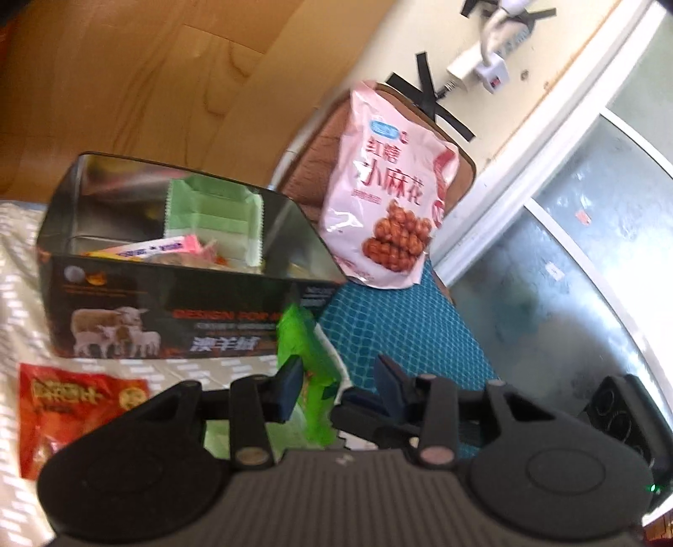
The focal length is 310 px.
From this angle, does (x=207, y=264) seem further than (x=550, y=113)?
No

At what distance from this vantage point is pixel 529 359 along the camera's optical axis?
0.51 m

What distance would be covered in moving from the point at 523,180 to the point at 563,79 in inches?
10.12

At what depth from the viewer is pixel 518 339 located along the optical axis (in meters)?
0.53

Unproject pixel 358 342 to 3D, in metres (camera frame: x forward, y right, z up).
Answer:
(0.309, 0.014, -0.053)

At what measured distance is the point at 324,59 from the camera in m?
0.25

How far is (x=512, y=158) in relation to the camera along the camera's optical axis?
0.52 metres

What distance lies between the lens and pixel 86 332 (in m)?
0.13

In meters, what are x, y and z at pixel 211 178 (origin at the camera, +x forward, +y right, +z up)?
(0.235, -0.112, 0.093)

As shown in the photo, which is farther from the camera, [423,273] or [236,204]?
[423,273]

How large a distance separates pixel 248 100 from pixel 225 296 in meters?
0.22

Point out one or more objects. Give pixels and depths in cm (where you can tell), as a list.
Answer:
- open tin box (189,312): 16.5 cm
- red packet (63,404)

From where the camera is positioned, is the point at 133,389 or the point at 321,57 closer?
the point at 133,389

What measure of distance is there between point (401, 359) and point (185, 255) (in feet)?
0.79

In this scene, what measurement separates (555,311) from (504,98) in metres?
0.40

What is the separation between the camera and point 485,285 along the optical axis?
1.933 ft

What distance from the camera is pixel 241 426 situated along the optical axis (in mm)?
69

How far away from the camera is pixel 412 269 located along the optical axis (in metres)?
0.42
